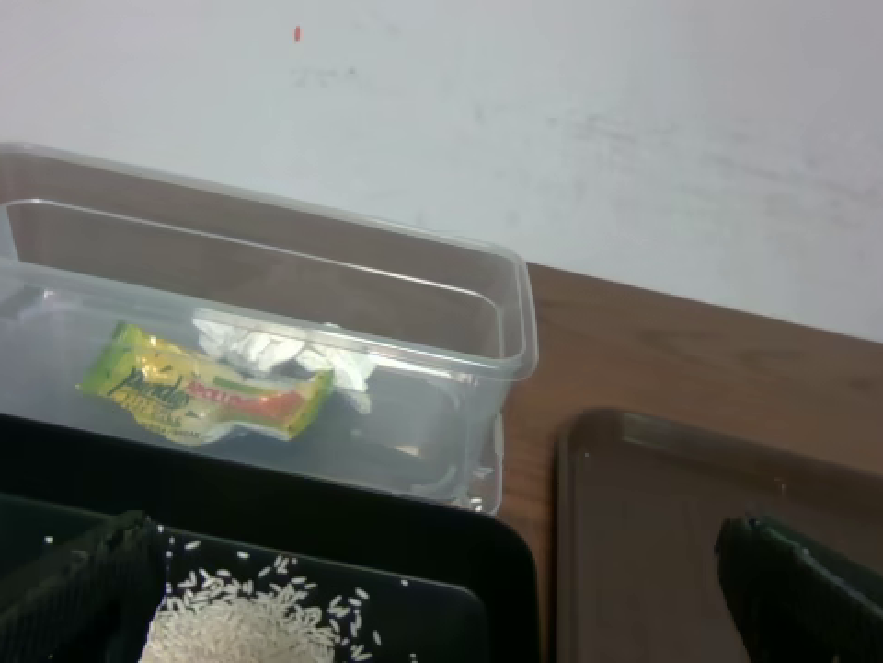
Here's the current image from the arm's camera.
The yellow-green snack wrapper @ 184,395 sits 22 centimeters from the gripper's fingertips.
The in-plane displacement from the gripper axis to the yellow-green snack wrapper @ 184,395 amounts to 12 centimeters to the left and 8 centimeters down.
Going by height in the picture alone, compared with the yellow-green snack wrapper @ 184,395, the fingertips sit lower.
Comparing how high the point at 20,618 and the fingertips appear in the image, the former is lower.
